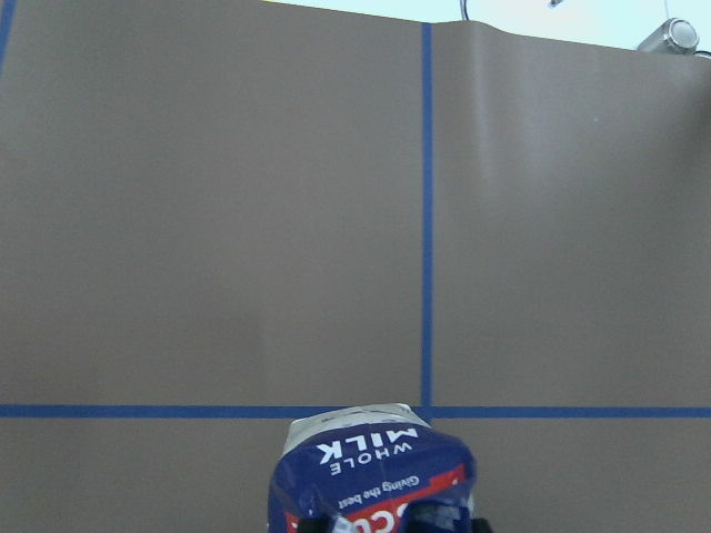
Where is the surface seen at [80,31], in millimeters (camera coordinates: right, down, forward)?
(-250, -216, 467)

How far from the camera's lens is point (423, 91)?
52.1 centimetres

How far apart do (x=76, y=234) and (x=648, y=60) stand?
0.622 m

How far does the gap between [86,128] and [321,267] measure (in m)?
0.238

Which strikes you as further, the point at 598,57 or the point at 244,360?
the point at 598,57

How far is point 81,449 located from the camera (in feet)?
1.309

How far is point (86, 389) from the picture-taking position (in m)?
0.408

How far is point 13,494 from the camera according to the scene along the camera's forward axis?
15.12 inches

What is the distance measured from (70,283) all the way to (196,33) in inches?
10.12

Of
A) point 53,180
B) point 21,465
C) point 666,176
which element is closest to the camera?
point 21,465

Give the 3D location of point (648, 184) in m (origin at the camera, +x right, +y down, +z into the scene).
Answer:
(0.311, -0.090, 0.549)

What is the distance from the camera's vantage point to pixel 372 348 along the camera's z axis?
0.459m

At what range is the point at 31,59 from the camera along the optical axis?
1.488ft

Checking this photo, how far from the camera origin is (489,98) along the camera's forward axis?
53.4cm

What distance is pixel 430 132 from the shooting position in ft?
1.683

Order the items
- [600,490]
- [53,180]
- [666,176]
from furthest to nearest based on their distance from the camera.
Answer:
[666,176] → [600,490] → [53,180]

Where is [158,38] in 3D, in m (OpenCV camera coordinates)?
(-0.184, -0.215, 0.480)

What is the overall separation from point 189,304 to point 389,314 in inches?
6.85

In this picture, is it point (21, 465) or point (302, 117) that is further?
point (302, 117)

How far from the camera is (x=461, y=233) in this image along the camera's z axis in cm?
49.7

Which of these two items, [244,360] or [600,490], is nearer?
[244,360]

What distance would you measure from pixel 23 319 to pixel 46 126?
0.548ft

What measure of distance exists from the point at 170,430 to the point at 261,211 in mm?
198
